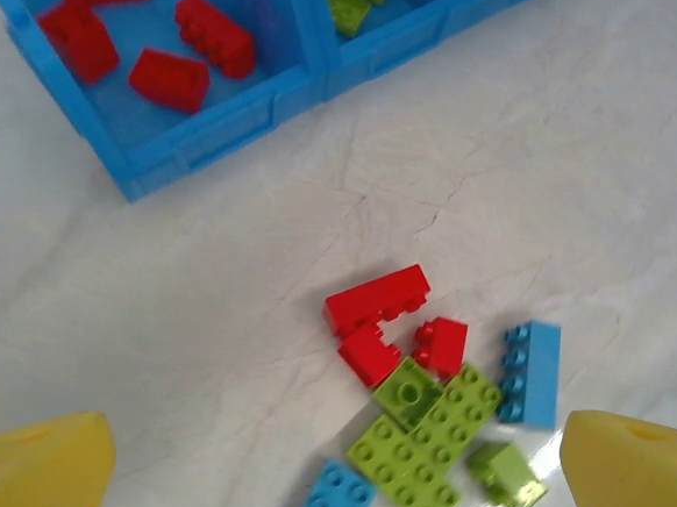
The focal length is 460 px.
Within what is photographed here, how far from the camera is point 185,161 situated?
0.288 metres

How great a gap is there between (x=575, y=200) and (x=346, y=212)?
180 mm

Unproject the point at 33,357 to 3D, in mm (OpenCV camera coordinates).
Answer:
(-186, 63, 272)

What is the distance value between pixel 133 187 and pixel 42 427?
22.0 cm

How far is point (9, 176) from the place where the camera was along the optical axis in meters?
0.313

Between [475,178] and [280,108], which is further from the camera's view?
[475,178]

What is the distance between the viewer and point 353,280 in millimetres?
312

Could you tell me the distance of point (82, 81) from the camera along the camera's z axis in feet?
1.107

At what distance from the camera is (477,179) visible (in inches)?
13.86

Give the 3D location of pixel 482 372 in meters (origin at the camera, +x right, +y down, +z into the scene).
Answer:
(0.094, 0.078, 0.298)

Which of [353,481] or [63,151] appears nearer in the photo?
[353,481]

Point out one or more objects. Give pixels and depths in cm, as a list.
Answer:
- tray [218, 127]: 28.3 cm

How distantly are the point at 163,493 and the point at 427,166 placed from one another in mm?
280

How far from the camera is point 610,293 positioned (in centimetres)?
32.9

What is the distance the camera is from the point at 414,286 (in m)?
0.281

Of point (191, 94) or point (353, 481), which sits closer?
point (353, 481)

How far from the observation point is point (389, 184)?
1.122ft

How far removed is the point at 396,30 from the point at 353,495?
302 millimetres
